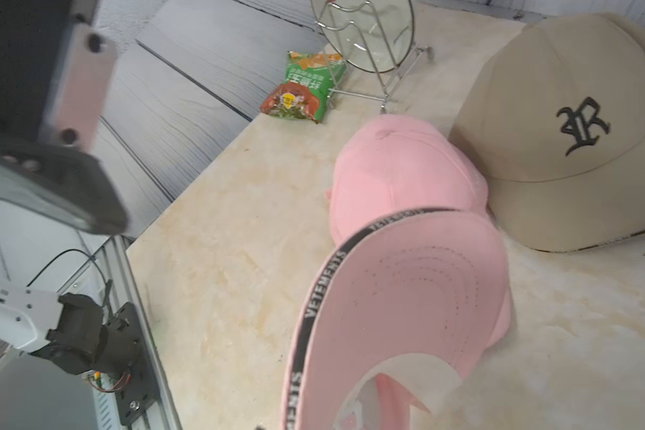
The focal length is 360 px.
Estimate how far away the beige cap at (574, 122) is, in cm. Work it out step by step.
Real size ≈ 20.1 cm
Endpoints: (545, 20), (609, 241)
Apparent size = √((609 − 545)² + (241 − 20)²) = 230 px
Depth = focal length × real size ÷ apparent size = 360 × 20.1 ÷ 230 = 31.5 cm
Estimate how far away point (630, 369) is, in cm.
28.5
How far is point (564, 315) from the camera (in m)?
0.32
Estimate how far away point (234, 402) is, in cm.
45.5
